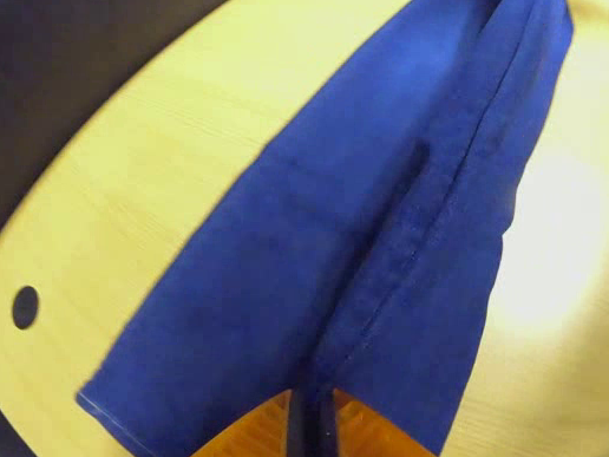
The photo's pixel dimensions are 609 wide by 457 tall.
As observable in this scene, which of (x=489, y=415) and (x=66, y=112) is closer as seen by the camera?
(x=489, y=415)

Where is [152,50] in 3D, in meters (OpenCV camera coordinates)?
(-0.223, -0.294, 0.462)

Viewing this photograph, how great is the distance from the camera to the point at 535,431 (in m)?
0.192

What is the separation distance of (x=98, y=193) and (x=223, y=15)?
373 mm

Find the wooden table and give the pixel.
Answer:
(600, 269)

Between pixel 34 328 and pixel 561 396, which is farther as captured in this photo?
pixel 34 328

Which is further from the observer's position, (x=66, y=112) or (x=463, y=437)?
(x=66, y=112)

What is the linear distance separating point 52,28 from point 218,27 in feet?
0.855

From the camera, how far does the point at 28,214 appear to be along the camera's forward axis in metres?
0.378

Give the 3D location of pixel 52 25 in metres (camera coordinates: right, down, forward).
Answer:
(-0.282, -0.254, 0.289)

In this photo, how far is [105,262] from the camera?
32.8 centimetres

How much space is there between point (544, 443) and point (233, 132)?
1.374 feet

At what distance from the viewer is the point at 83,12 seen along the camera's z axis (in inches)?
12.27

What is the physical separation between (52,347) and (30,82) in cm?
32.8

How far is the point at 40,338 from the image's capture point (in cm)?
30.0

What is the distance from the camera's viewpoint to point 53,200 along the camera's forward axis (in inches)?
14.91

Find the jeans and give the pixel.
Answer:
(387, 200)

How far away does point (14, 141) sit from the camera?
1.126ft

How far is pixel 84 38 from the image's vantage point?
34.2 centimetres
